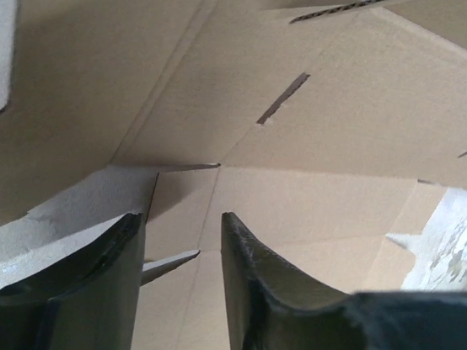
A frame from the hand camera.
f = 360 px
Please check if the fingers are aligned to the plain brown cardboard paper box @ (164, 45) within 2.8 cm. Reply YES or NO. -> NO
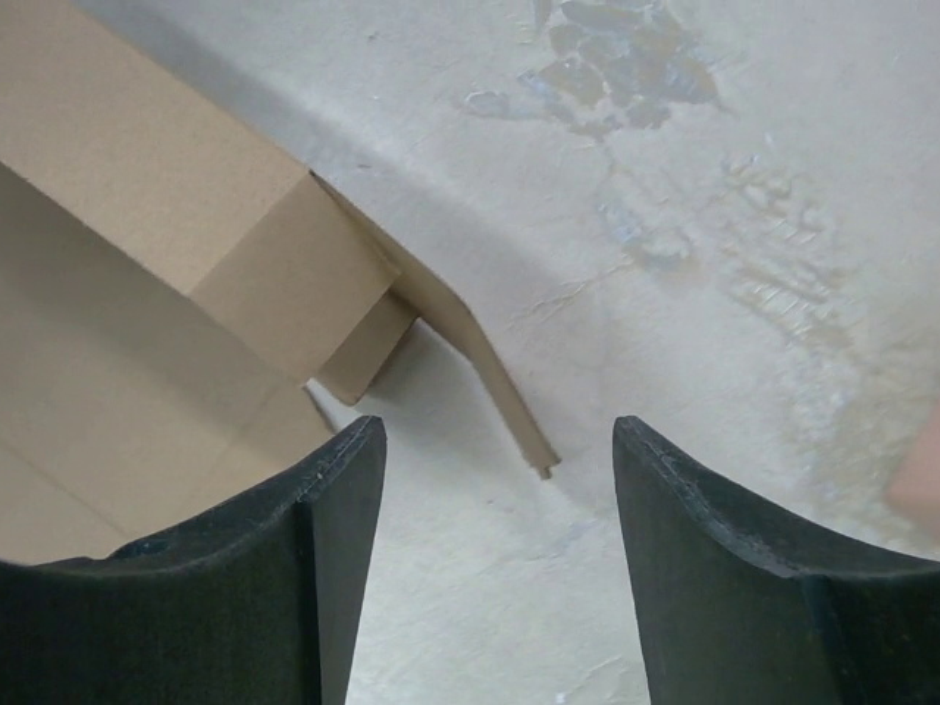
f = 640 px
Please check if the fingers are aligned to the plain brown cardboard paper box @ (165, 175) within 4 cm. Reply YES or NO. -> NO
